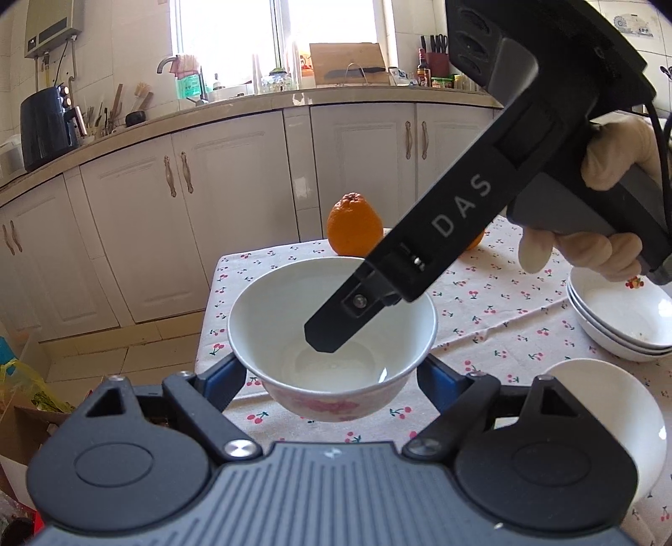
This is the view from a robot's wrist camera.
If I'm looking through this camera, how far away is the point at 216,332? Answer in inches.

Maybe 13.0 inches.

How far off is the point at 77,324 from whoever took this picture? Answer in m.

Maybe 1.032 metres.

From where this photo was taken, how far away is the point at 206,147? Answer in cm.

87.6 centimetres.

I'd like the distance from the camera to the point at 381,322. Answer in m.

Somewhere near 0.186 metres.

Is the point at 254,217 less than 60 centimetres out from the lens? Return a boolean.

false

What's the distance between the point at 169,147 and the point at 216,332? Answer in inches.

31.8 inches

